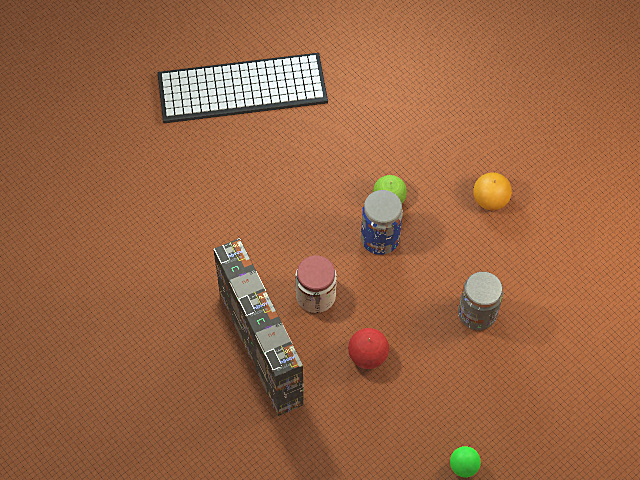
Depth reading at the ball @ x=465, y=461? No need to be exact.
2.4 m
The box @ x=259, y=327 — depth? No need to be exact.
2.4 m
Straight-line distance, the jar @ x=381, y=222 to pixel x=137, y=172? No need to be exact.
0.6 m
